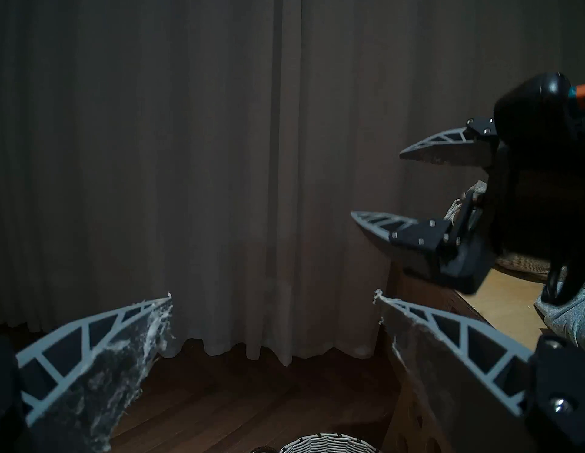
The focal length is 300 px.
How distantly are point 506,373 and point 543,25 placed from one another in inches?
60.57

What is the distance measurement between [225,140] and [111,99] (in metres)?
0.42

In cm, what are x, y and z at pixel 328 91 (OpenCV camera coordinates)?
(12.5, -45.6, 97.0)

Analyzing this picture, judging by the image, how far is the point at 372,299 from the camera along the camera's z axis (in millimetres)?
1196

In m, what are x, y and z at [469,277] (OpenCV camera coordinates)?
(0.094, 0.027, 0.151)

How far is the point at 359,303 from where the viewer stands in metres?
1.20

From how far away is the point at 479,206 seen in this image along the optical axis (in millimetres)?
168

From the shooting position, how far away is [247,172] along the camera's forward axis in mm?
1027

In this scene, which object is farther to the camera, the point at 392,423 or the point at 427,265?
the point at 392,423

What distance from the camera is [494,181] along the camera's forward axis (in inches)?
6.40

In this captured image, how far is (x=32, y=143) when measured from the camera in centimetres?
96.0

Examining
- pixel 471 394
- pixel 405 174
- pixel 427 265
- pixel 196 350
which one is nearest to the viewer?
pixel 471 394

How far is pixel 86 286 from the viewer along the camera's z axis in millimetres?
1130

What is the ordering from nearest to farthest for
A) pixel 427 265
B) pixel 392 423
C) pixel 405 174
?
pixel 427 265, pixel 392 423, pixel 405 174

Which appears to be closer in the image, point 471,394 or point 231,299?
point 471,394

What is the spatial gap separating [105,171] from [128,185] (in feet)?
0.33

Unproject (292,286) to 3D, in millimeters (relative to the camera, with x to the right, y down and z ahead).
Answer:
(3, 229, 1128)

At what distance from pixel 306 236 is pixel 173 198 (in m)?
0.51

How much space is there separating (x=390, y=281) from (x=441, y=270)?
1.11 meters

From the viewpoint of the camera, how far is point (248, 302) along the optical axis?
115.9cm

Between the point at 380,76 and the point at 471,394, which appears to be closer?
the point at 471,394

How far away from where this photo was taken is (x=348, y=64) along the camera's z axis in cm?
95.9

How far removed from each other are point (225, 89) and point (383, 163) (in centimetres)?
61.9
